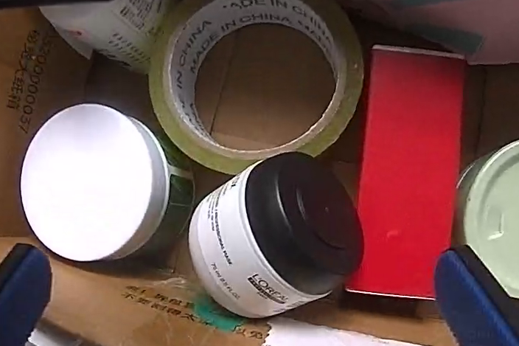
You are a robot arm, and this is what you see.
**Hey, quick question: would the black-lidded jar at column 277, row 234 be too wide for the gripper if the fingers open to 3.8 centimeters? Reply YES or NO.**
YES

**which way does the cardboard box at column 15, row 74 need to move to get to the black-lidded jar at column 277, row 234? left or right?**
right

